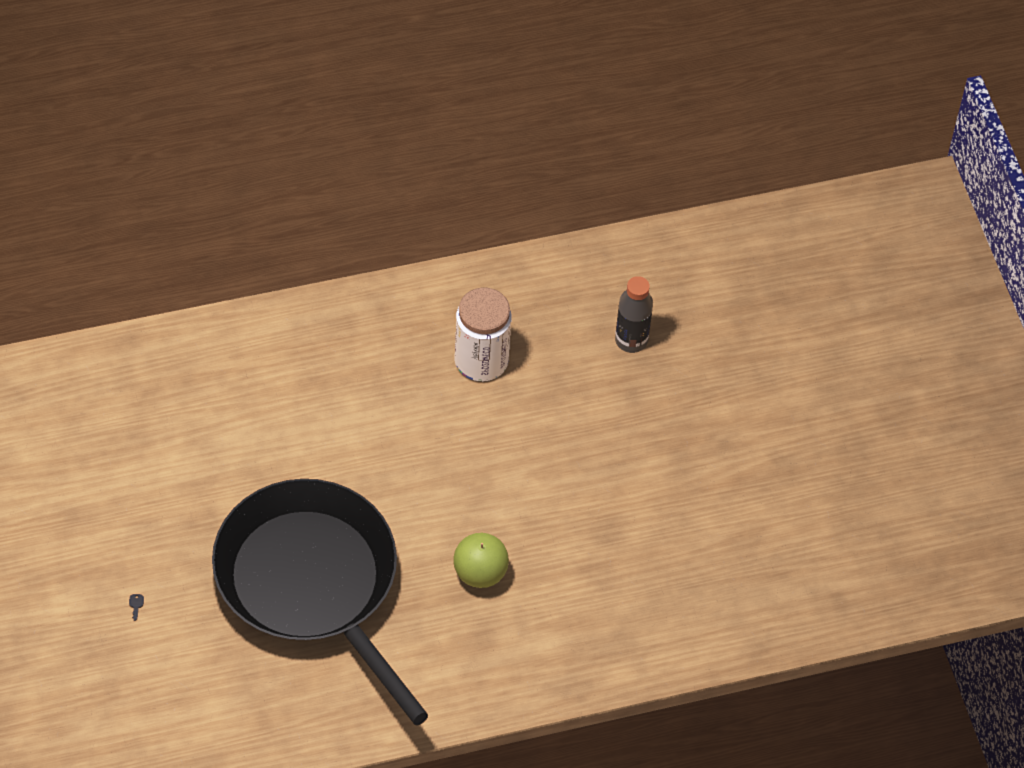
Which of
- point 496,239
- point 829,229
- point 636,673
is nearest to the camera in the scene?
point 636,673

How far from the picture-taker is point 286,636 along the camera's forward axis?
4298 mm

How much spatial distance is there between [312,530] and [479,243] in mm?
1387

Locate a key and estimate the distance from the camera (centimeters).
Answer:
(136, 604), 436.1 centimeters

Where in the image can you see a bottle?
(634, 316)

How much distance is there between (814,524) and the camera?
4470mm

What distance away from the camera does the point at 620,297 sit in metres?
4.54

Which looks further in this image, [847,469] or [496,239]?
[496,239]

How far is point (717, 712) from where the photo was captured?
17.295ft

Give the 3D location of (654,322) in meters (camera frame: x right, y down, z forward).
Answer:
(0.197, -0.085, 4.632)

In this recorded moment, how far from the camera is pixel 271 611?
14.314 ft

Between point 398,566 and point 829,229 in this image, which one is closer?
point 398,566

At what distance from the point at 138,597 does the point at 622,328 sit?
0.75 m

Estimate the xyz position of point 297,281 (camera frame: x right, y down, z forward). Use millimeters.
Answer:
(-363, -173, 5674)

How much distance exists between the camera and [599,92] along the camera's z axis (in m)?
5.91

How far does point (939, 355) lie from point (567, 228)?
4.123ft

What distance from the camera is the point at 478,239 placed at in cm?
573.5

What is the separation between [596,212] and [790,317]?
1.17 metres

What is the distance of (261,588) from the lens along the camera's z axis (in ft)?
14.37
